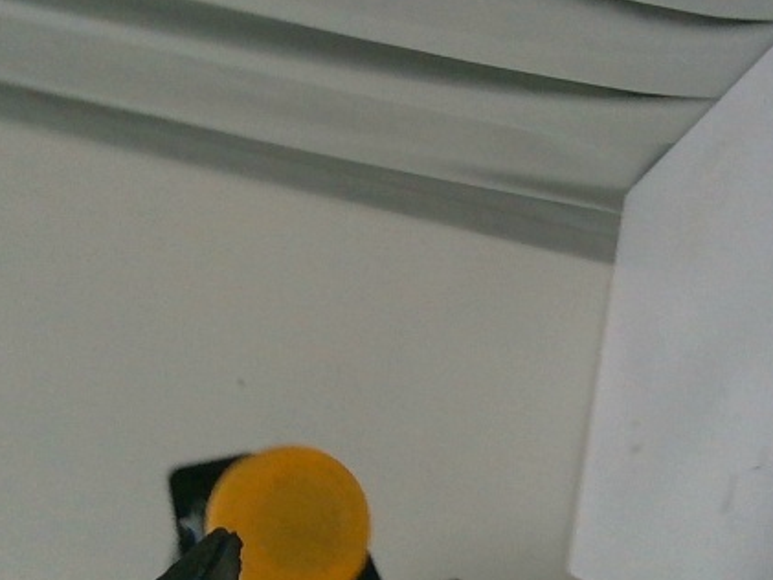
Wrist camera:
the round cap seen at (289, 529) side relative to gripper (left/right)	left
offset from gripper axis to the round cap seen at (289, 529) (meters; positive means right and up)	[-0.05, -0.06]
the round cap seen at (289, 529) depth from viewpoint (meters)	0.18
